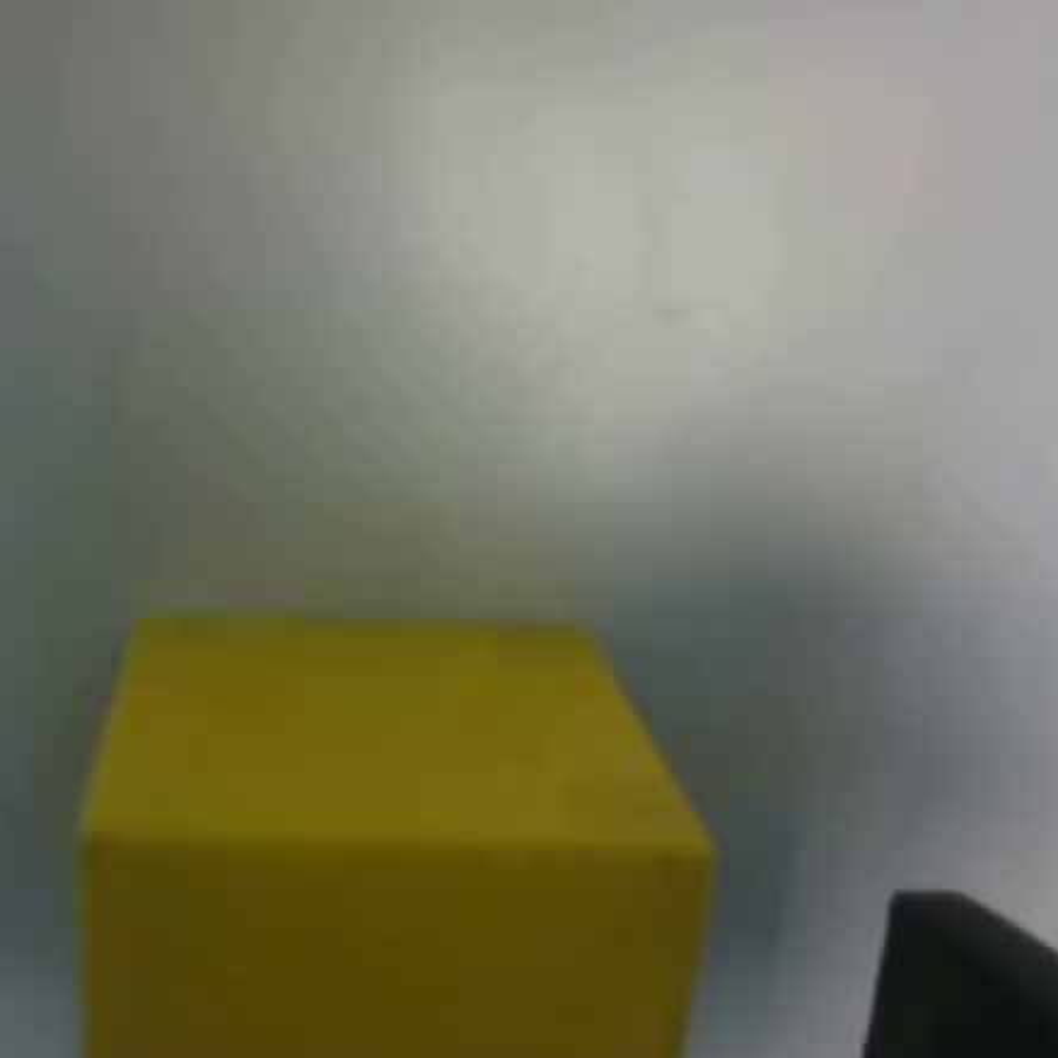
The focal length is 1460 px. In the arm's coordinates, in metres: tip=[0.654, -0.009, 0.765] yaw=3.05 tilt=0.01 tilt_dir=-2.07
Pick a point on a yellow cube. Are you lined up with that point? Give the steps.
Yellow cube: at (390, 882)
Where the gripper would land: (357, 945)
Gap right in the picture: about 0.001 m
Gap up in the picture: about 0.020 m
Picture right, in the arm's axes = (cos(yaw), sin(yaw)) = (cos(3.05), sin(3.05)) = (-0.996, 0.091)
Picture up, in the arm's axes = (-sin(yaw), cos(yaw)) = (-0.091, -0.996)
Move = gap right * picture right + gap up * picture up = 0.001 * (-0.996, 0.091) + 0.020 * (-0.091, -0.996) = (-0.003, -0.020) m
Target = tip + move = (0.654, -0.009) + (-0.003, -0.020) = (0.651, -0.029) m
Length of the move = sqrt((-0.003)^2 + (-0.020)^2) = 0.02022 m
Lined up (within 0.02 m)? 0.02022 >= 0.02, so no
